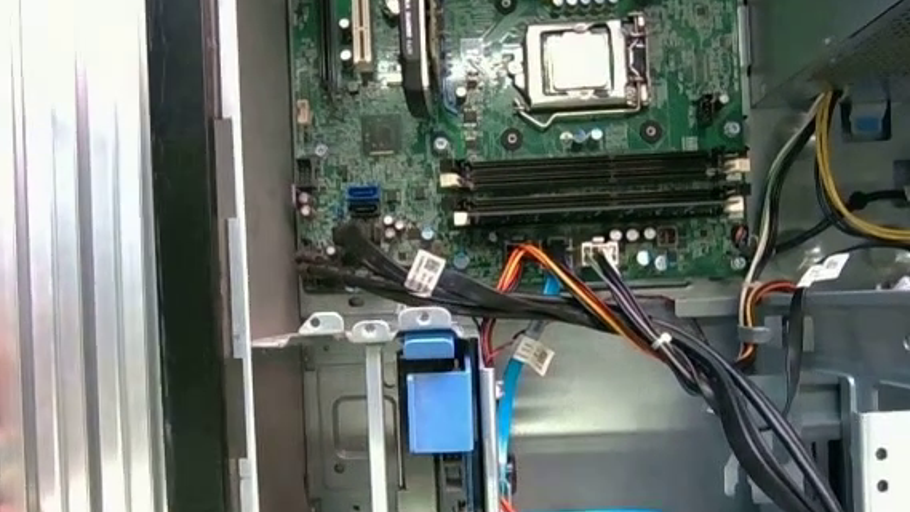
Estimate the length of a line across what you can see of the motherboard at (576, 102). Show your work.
True size: about 24.4 cm
Edges: (295, 102), (742, 102)
Size in pixels = 742 - 295 = 447 px
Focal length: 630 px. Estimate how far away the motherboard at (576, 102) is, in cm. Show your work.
Distance from the camera = focal length * true size / size in pixels = 630 * 24.4 / 447 = 34.4 cm
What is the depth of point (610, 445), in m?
0.36
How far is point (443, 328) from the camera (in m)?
0.21
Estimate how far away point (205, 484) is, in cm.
19.5
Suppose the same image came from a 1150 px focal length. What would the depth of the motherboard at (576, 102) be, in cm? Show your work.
Distance from the camera = focal length * true size / size in pixels = 1150 * 24.4 / 447 = 62.8 cm
